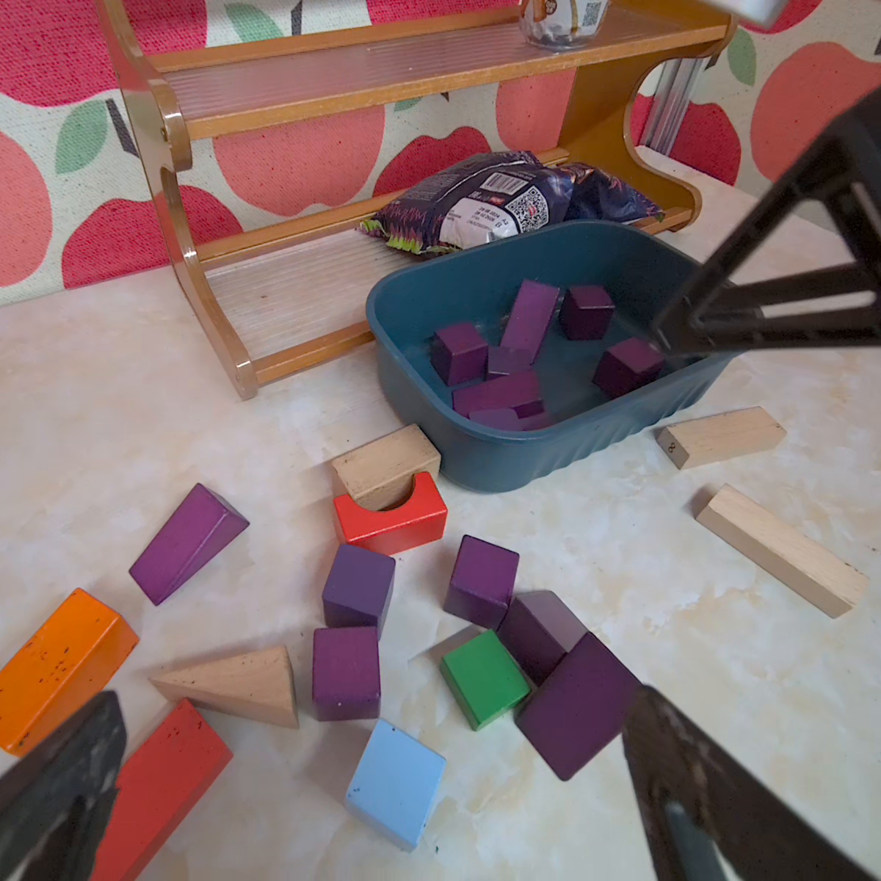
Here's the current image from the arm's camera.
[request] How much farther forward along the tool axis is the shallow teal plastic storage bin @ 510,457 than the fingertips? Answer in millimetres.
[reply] About 168 mm
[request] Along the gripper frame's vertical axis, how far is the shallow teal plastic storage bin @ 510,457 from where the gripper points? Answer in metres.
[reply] Down 0.044 m
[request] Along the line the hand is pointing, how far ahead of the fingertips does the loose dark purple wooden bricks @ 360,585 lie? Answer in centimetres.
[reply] About 11.8 cm
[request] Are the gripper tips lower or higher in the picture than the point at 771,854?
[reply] Higher
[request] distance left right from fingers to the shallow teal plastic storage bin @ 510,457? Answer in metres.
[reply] Right 0.077 m
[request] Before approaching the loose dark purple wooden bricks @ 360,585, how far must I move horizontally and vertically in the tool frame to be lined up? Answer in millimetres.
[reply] Left 4 mm, down 82 mm
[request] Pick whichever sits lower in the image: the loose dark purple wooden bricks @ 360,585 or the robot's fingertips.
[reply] The robot's fingertips
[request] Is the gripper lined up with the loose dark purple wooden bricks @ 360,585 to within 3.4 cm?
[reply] No
